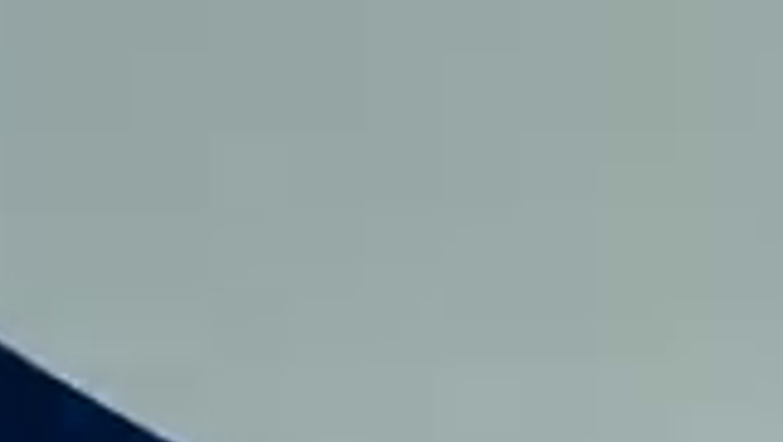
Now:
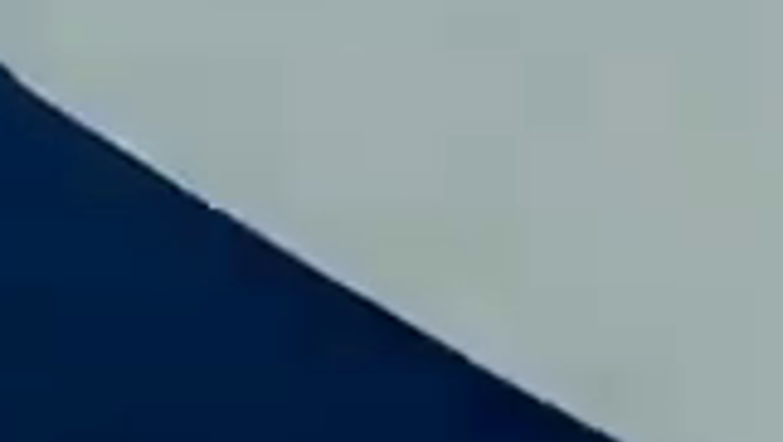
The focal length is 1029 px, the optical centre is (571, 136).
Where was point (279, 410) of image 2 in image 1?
out of view
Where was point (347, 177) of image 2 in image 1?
out of view
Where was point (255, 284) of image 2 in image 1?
out of view
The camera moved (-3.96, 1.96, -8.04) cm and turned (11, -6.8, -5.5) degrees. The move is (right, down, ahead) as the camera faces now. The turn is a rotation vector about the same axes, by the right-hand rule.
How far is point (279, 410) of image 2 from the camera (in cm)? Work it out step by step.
Match in image 1: out of view, so can't triangulate
Estimated depth ~ 20.2 cm
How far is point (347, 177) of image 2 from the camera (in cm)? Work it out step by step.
Match in image 1: out of view, so can't triangulate
Estimated depth ~ 26.3 cm
